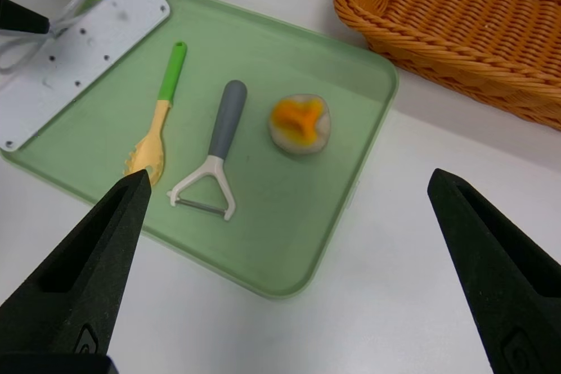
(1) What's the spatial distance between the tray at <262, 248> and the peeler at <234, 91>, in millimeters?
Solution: 161mm
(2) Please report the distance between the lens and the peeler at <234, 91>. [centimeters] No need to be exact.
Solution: 37cm
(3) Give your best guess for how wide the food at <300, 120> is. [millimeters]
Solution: 58mm
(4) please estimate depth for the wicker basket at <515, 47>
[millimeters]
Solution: 357mm
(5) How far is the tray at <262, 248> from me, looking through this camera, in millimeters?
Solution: 349mm
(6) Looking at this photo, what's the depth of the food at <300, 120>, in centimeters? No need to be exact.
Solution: 33cm
